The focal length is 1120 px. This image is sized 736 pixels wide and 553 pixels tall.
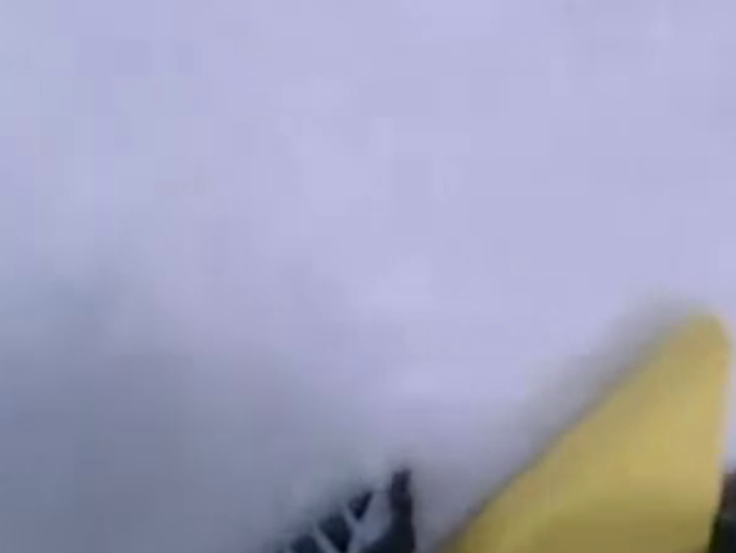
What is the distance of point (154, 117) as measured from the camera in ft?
0.330

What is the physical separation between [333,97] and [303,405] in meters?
0.032

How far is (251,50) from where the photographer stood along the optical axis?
0.098 meters

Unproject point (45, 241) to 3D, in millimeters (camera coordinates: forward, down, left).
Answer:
(106, -3, 29)

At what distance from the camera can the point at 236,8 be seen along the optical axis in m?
0.096

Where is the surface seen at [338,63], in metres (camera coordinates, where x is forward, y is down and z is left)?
(0.098, -0.018, 0.002)

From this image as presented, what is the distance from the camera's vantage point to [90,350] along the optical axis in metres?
0.111

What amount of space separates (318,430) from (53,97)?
4.0 centimetres

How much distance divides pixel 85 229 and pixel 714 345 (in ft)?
0.198

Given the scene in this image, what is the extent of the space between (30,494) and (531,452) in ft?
0.169

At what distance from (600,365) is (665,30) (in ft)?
0.110

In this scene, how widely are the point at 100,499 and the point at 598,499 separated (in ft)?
0.168

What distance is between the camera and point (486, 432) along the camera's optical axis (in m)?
0.114

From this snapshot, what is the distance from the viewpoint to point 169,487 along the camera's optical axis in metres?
0.118

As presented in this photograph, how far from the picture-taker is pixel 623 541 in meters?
0.111

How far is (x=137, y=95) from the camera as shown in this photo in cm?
10.0

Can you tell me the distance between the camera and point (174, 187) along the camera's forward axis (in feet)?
0.339

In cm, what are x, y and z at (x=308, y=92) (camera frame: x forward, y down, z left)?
(9.9, -1.6, 0.5)
